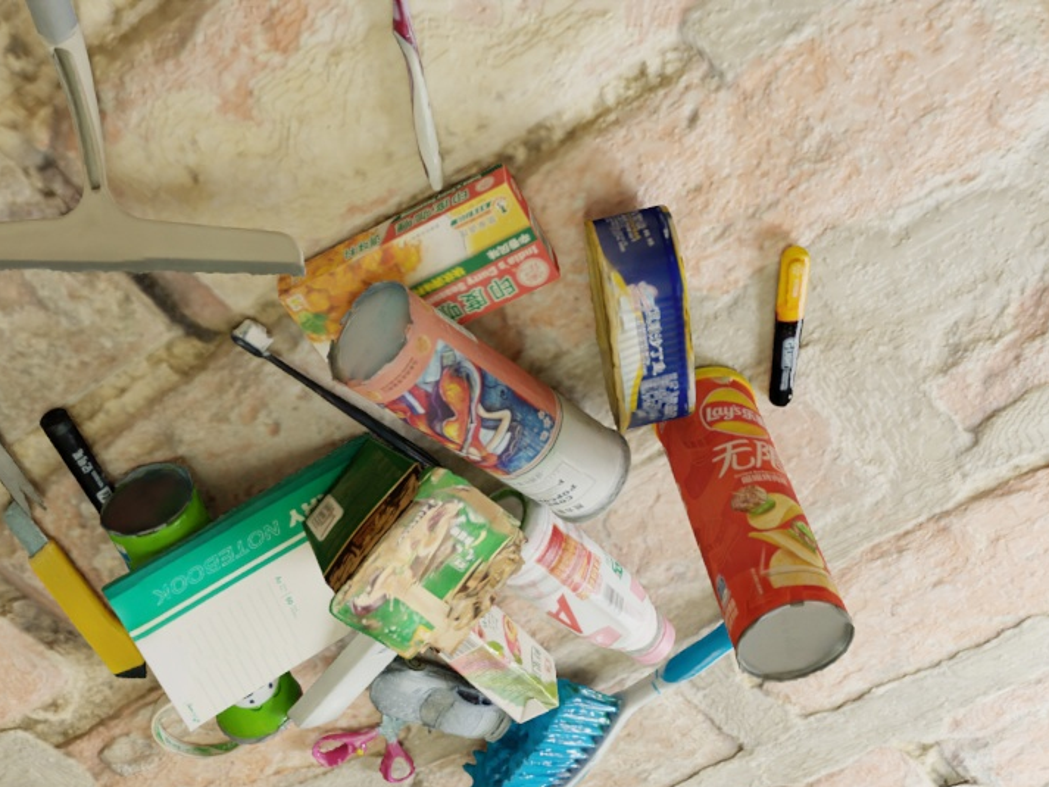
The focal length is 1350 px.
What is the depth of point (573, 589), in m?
0.957
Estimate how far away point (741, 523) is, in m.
0.806
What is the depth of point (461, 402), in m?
0.807
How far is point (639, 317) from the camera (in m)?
0.799
